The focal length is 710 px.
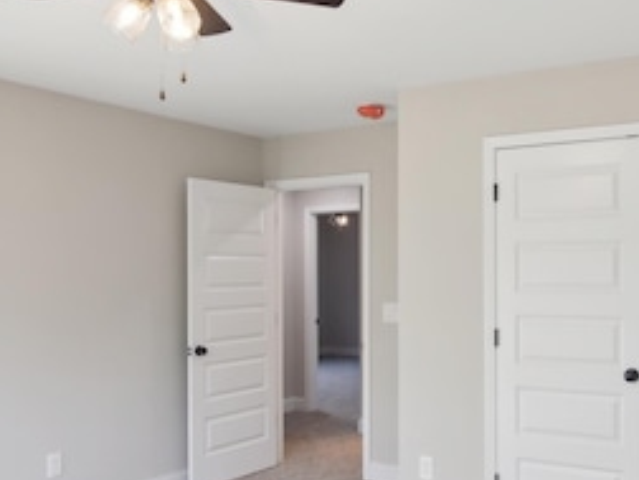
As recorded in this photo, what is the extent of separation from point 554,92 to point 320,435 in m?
3.96

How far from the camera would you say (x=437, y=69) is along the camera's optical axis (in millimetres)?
3678

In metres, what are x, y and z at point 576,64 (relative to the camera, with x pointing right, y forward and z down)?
(1.31, 3.46, -0.88)

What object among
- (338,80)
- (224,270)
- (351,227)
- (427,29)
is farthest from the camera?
(351,227)

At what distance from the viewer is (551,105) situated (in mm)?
3549

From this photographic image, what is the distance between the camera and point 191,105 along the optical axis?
464cm

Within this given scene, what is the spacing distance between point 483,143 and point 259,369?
8.38ft

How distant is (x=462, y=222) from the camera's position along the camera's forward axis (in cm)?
381

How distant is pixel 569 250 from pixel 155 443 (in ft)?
9.84

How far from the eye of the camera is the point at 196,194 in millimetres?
4977

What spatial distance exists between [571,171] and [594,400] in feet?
3.79

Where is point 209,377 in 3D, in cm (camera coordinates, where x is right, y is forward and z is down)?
(-72, 500, 95)

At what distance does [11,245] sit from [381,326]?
2.31 meters

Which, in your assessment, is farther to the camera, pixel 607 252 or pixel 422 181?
pixel 422 181

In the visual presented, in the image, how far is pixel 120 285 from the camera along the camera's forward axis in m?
4.70

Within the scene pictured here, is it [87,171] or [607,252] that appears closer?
[607,252]

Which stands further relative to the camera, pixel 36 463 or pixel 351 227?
pixel 351 227

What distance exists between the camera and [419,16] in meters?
2.92

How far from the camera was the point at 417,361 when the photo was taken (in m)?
3.95

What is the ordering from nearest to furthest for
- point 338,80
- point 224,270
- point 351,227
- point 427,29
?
point 427,29, point 338,80, point 224,270, point 351,227

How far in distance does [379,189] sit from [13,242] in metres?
2.29

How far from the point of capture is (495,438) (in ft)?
12.0

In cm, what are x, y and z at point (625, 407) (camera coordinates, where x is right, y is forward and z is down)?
(150, 324, 82)
